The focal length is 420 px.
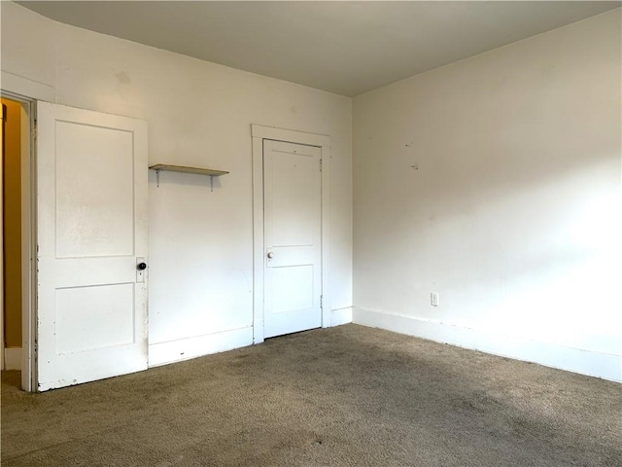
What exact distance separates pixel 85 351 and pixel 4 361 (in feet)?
3.10

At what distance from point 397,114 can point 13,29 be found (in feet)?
11.2

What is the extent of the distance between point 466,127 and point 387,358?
2248mm

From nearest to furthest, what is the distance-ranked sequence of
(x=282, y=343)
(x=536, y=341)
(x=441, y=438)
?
(x=441, y=438)
(x=536, y=341)
(x=282, y=343)

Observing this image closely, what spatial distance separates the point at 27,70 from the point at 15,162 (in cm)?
96

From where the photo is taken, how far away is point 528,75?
3.47 metres

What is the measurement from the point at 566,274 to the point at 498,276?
0.55m

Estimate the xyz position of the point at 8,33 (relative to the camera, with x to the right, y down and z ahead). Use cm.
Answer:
(-205, -135, 281)

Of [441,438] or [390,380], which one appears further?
[390,380]

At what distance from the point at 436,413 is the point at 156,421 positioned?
1.68m

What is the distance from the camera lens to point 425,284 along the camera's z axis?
14.0 ft

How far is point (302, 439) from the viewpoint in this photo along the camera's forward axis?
2223mm

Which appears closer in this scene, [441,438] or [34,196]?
[441,438]

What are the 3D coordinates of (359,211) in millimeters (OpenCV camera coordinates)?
(576, -262, 4973)

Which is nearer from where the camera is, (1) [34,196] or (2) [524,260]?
(1) [34,196]

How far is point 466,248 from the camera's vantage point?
3912 millimetres

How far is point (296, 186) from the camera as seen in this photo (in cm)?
454

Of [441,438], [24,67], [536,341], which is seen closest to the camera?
[441,438]

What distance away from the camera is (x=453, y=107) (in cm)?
401

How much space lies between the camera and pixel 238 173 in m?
4.07

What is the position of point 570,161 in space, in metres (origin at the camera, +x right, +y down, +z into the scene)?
(2.03, -0.56, 3.24)

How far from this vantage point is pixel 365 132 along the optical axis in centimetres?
487

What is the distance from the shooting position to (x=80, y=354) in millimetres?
3049
